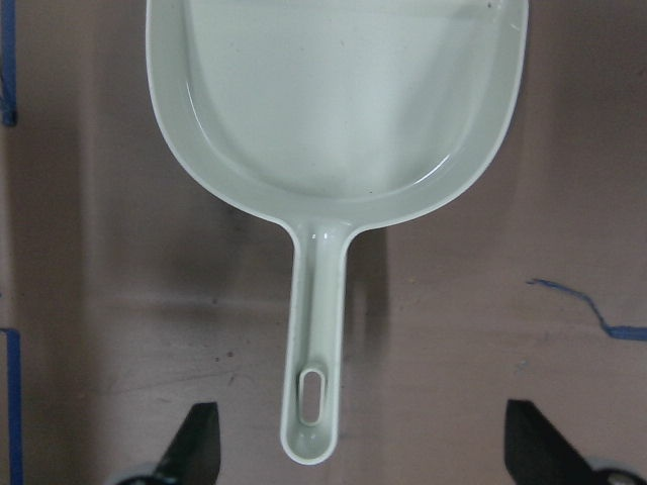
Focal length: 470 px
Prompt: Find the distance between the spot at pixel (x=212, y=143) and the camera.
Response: 32.4 cm

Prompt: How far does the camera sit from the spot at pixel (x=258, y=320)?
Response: 34.1 cm

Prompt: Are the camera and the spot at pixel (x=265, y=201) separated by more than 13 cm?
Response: yes

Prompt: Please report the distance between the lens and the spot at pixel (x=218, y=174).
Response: 29.8 cm

